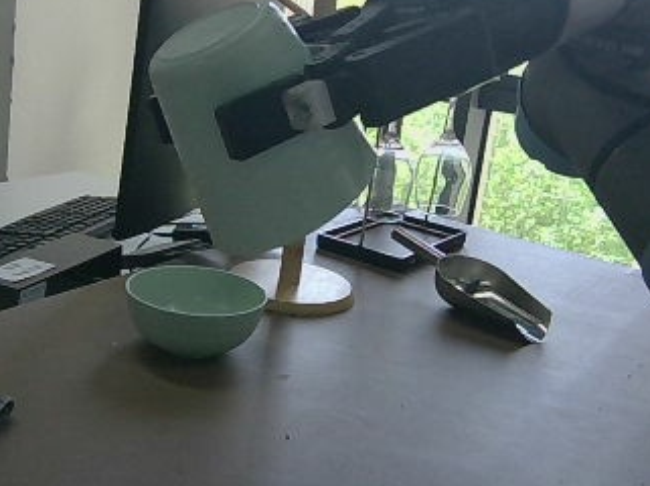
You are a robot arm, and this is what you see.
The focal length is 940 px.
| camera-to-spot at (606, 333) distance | 43.0 inches. |
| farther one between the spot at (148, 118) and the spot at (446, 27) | The spot at (148, 118). |
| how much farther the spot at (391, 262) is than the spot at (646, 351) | 6.8 inches. |
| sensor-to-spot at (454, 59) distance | 13.0 inches. |
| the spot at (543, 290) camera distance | 47.7 inches. |
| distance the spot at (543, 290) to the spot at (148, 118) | 21.2 inches. |
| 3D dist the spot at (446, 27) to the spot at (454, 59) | 0.5 inches. |
